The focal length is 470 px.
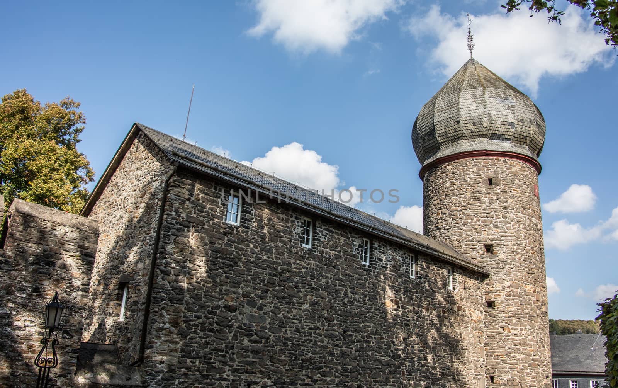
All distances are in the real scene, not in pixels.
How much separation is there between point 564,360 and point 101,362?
32.0m

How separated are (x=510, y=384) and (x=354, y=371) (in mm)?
7141

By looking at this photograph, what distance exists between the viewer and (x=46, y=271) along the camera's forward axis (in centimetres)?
780

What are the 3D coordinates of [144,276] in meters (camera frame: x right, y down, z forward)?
(-3.38, 1.69, 9.71)

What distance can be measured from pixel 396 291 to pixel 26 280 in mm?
9822

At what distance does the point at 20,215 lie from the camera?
7.80 metres

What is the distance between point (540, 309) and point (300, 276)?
34.8ft

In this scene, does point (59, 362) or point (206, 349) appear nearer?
point (59, 362)

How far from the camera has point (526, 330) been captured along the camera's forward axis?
1673 cm

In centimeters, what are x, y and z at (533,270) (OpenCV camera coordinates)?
(834, 285, 1761)

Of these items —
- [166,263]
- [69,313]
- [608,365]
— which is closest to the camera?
[608,365]

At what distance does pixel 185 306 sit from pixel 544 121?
1720 cm

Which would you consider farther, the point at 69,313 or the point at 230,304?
the point at 230,304

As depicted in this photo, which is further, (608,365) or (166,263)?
(166,263)

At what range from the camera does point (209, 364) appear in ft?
31.2

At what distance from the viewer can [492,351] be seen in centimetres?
1678

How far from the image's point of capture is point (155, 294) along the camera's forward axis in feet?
30.2

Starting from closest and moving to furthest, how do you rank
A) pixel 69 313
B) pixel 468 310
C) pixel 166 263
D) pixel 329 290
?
pixel 69 313, pixel 166 263, pixel 329 290, pixel 468 310

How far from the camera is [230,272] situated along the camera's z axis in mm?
10320

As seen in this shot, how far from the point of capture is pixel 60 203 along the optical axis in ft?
56.9

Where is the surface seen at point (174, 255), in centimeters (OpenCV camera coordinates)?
(-275, 125, 963)

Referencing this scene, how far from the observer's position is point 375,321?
1328 cm

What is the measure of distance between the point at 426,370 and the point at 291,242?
640 centimetres
